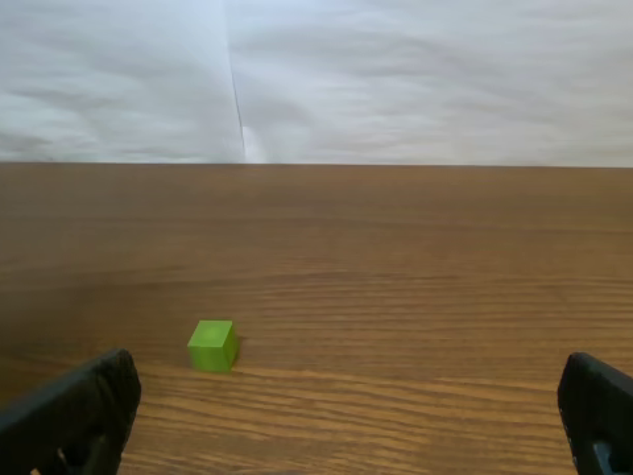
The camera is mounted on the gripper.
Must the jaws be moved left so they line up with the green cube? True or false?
True.
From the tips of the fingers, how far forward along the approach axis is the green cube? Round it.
About 0.16 meters.
